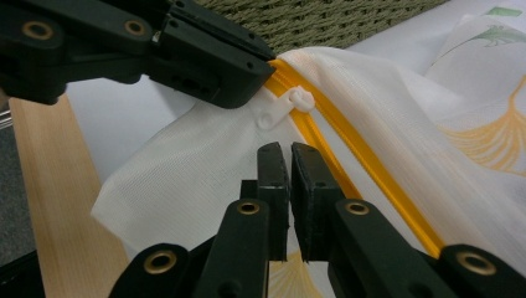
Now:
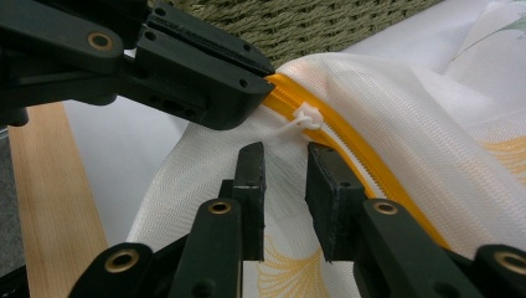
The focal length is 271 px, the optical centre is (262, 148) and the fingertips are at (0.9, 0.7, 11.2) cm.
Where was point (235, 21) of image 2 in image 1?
[234, 12]
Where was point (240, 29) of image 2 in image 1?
[239, 20]
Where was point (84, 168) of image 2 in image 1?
[91, 158]
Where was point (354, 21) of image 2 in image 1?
[343, 29]
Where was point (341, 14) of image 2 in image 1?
[332, 22]
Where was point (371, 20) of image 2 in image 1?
[359, 28]
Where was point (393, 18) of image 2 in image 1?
[379, 26]
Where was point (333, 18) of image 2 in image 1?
[324, 25]
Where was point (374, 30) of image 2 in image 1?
[361, 37]
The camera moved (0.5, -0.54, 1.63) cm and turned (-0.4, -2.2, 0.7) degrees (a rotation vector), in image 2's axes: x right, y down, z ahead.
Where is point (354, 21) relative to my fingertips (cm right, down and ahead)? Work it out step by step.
Match in image 1: (343, 29)
Lens distortion: small
With the camera's turn undone = (343, 29) rotated by (0.4, 2.2, -0.7) degrees = (353, 24)
Parallax in y = 24 - 21 = 3 px, too small to triangulate
Estimated depth ≈ 21.4 cm
Right of the camera = (x - centre x) · depth / focal length = (354 - 262) · 21.4 / 271 = 7.3 cm
Down from the camera = (y - centre y) · depth / focal length = (21 - 148) · 21.4 / 271 = -10.0 cm
Offset = (right, down, depth) - fingertips = (7.3, -10.0, 21.4) - (0.9, 0.7, 11.2) = (6.4, -10.7, 10.2) cm
Would the fingertips close on that exact spot? no
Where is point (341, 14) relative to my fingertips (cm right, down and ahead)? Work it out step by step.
Match in image 1: (332, 22)
Lens distortion: small
With the camera's turn undone = (332, 22) rotated by (0.4, 2.2, -0.7) degrees = (342, 17)
Parallax in y = 17 - 14 = 3 px, too small to triangulate
Estimated depth ≈ 20.2 cm
Right of the camera ≈ 6.0 cm
Down from the camera ≈ -10.1 cm
Offset = (right, down, depth) - fingertips = (6.0, -10.1, 20.2) - (0.9, 0.7, 11.2) = (5.1, -10.8, 9.0) cm
Would the fingertips close on that exact spot? no
